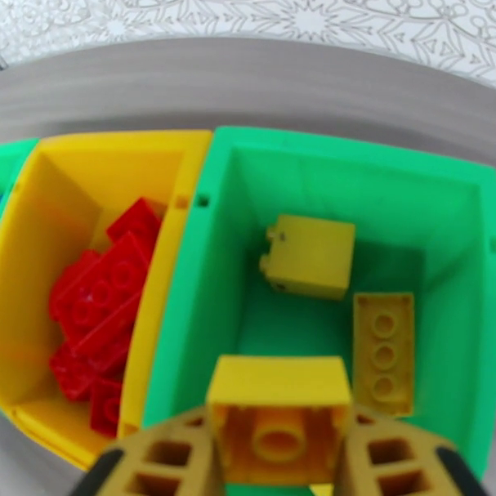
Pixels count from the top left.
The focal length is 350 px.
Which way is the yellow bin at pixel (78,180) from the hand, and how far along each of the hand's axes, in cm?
12.9 left, 4.0 up, 12.4 forward
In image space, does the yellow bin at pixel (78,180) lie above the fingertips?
yes
